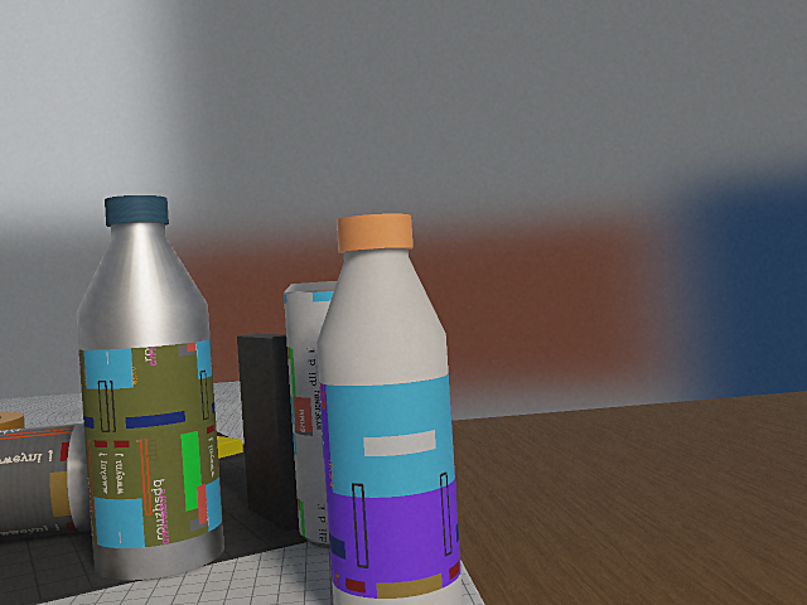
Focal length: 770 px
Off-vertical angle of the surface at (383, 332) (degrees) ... 22°
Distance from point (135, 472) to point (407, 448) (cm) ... 14.9 cm
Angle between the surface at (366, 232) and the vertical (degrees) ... 0°
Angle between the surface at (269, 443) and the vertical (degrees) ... 0°
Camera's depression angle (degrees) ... 1°
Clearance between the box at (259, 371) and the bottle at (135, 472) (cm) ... 3.3 cm
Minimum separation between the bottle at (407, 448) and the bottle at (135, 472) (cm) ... 8.8 cm
